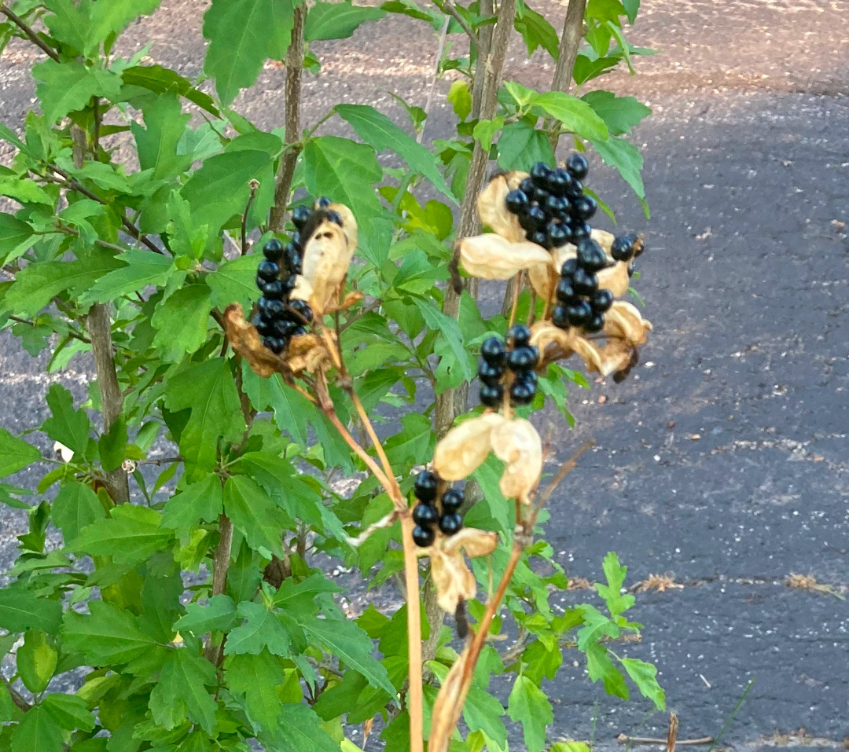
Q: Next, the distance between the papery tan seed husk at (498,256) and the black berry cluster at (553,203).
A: Approximately 2.7 centimetres
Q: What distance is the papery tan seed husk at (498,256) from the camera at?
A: Approximately 38.3 centimetres
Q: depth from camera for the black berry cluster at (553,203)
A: Approximately 39.9 centimetres
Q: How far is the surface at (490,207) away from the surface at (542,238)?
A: Approximately 1.9 centimetres
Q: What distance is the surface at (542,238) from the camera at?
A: Approximately 39.6 centimetres
